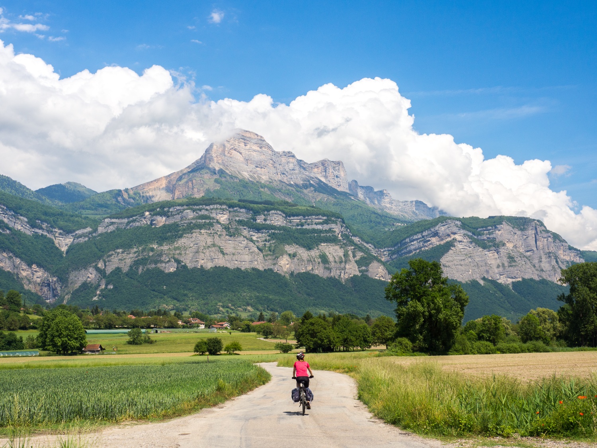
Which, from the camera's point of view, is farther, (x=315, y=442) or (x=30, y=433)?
(x=30, y=433)

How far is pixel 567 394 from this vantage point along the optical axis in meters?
14.0

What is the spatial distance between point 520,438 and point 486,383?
396 centimetres

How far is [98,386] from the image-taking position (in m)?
24.3

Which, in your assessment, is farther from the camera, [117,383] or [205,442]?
[117,383]

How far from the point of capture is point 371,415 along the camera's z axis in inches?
690

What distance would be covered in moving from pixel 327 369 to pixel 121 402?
33842mm

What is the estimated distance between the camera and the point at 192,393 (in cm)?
2156

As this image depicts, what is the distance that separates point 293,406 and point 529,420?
10542 millimetres

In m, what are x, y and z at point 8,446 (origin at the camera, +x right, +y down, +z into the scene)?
(-8.33, 6.38, 12.48)

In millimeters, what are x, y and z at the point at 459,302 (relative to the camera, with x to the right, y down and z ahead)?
(22632, 11051, 60875)

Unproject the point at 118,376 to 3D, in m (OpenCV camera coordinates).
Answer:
(-14.19, 11.98, 34.12)

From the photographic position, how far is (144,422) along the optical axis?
17.1 m

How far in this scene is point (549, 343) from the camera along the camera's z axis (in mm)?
74125

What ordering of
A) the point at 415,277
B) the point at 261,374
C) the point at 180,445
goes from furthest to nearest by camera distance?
the point at 415,277, the point at 261,374, the point at 180,445

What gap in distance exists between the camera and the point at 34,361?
70438 millimetres

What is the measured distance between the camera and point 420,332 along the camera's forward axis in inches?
2295

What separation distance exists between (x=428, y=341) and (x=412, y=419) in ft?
153

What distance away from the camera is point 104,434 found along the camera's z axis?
48.1 ft

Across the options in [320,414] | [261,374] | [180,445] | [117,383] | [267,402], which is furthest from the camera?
[261,374]

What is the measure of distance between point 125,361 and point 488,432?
67.8m

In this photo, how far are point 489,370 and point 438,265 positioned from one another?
31700 mm

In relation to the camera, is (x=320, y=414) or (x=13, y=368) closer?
(x=320, y=414)
